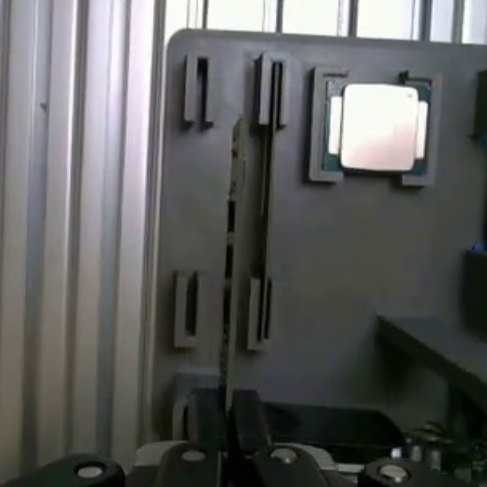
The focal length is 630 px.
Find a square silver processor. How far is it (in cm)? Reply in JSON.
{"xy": [380, 118], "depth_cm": 31.1}
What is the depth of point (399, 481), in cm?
9.9
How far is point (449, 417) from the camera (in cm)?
33.3
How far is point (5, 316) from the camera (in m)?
0.332
